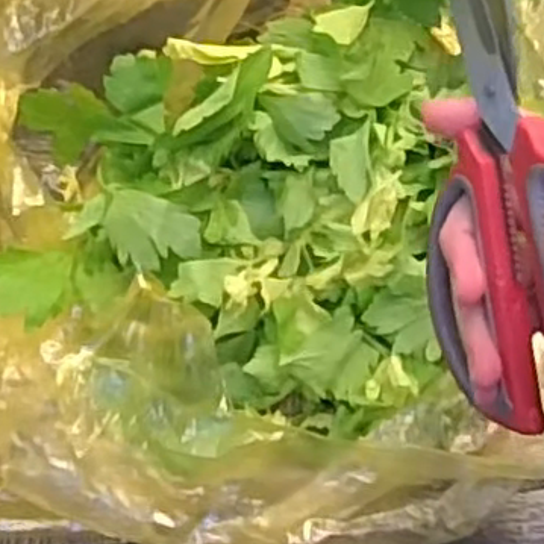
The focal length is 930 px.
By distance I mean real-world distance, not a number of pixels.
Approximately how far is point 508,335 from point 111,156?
0.751 ft

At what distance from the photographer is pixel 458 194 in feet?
0.992

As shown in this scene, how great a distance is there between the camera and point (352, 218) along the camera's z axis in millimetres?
419

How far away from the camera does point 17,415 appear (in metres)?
0.393

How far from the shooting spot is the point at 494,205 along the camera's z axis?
28.6cm

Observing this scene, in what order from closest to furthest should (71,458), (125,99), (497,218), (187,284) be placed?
(497,218) < (71,458) < (187,284) < (125,99)

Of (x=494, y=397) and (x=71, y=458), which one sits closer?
(x=494, y=397)

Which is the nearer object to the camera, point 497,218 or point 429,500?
point 497,218

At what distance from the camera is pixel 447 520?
0.378 m

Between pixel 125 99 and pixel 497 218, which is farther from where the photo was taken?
pixel 125 99

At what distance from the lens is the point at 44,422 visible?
0.396 metres

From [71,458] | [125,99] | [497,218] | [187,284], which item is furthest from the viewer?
[125,99]

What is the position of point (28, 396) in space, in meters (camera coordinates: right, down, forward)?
(-0.102, 0.051, 0.397)

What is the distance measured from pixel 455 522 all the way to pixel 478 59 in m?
0.192

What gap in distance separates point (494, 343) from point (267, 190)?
0.561 feet

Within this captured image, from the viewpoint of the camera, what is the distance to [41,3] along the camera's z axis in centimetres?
44.5

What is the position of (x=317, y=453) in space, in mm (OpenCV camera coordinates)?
(21, 81, 423)

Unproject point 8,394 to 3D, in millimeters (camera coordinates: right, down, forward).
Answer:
(-109, 50, 394)

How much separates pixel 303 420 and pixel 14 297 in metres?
0.140

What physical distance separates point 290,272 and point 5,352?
0.128m

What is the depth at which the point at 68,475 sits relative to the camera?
14.40 inches

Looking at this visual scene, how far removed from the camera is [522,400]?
0.297m

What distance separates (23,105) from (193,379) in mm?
180
